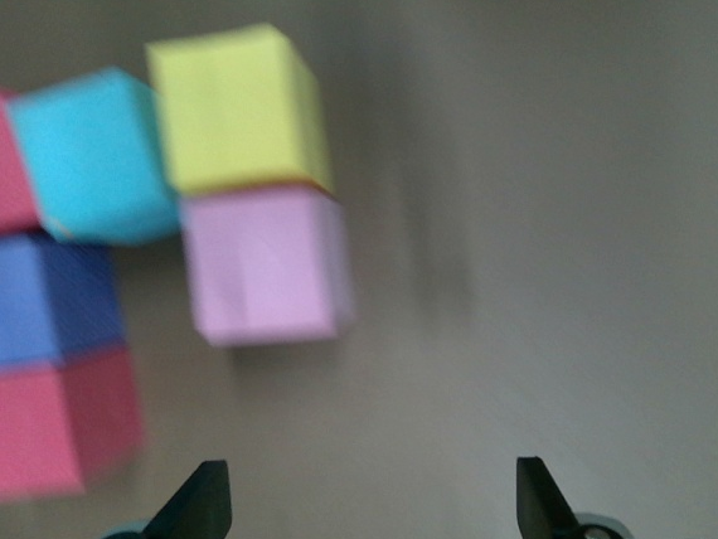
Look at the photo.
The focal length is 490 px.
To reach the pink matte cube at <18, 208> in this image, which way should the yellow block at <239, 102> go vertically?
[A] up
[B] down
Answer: B
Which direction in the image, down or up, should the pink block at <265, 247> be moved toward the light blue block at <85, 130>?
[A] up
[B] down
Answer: A
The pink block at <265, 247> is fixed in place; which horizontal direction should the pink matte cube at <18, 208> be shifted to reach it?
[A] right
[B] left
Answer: A
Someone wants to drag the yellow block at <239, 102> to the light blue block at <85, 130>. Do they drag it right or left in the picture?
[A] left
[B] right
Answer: A
